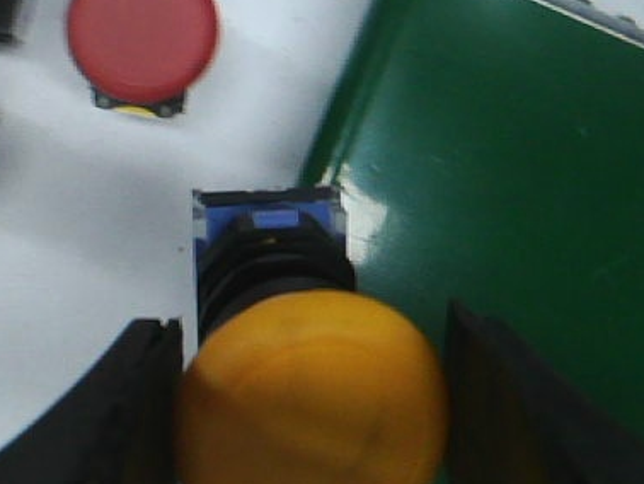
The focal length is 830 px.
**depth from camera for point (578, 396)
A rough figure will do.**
4 inches

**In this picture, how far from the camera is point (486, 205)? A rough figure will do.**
9 inches

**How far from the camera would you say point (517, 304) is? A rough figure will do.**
9 inches

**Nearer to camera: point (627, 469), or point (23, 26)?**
point (627, 469)

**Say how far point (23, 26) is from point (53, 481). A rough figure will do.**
9 inches

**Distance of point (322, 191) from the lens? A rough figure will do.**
7 inches

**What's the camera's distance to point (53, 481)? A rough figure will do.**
3 inches

